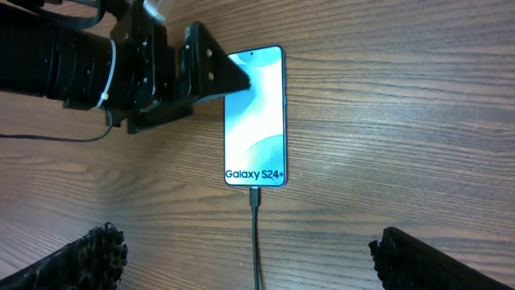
Q: What is the distance between the camera and the phone near (x=254, y=107)?
A: 302 mm
